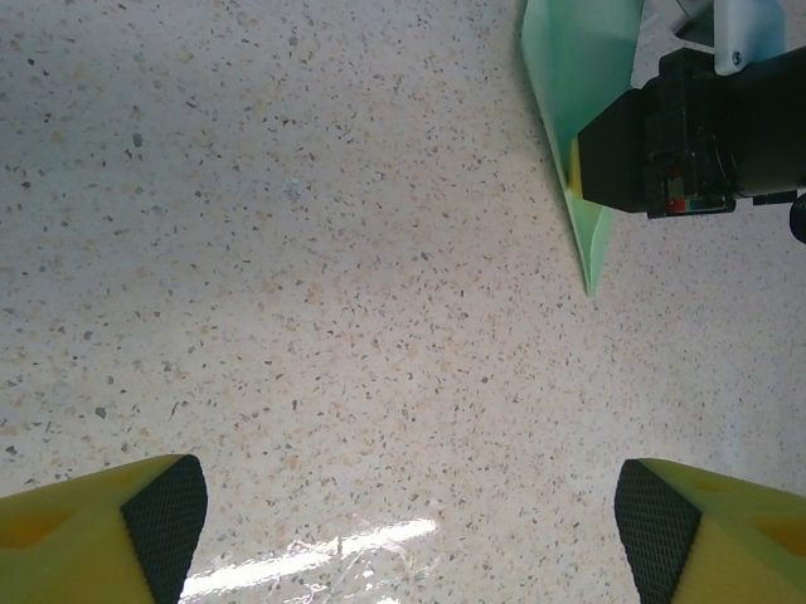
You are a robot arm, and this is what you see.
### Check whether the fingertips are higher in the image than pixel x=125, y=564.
Yes.

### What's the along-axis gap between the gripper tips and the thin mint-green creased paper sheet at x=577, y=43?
The thin mint-green creased paper sheet at x=577, y=43: 27.8 centimeters.

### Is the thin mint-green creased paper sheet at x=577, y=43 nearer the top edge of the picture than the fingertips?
Yes.

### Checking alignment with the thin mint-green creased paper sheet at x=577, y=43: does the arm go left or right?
The answer is right.

